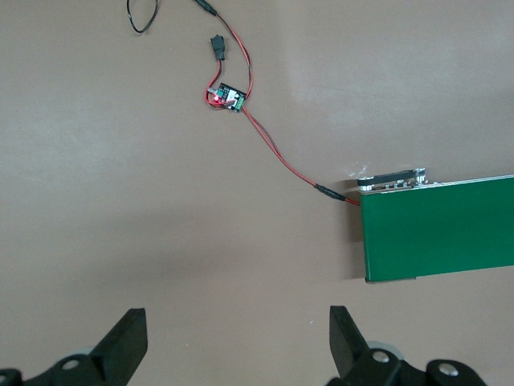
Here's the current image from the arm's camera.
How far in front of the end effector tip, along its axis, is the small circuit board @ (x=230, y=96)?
Approximately 391 millimeters.
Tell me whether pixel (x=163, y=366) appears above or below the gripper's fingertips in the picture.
Below.
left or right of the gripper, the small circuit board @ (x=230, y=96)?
Left.
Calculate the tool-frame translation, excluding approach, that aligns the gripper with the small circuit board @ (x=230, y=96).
Left 40 millimeters / up 200 millimeters.
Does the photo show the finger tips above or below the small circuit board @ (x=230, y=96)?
Below.
